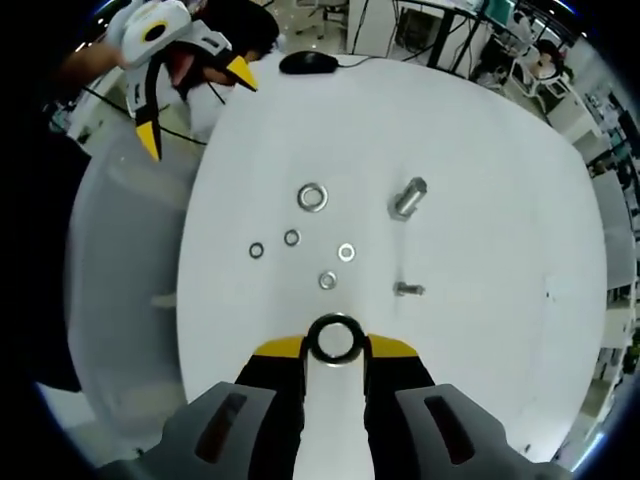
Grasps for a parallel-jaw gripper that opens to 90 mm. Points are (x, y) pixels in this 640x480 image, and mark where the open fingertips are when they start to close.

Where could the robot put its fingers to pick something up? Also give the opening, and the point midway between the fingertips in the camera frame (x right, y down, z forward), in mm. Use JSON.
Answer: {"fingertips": [[394, 176], [424, 221]], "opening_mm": 56, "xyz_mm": [84, -47, 203]}

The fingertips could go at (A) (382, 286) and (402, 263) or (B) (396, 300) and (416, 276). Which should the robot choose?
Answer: B

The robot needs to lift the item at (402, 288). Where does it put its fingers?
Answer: [[407, 263], [408, 317]]

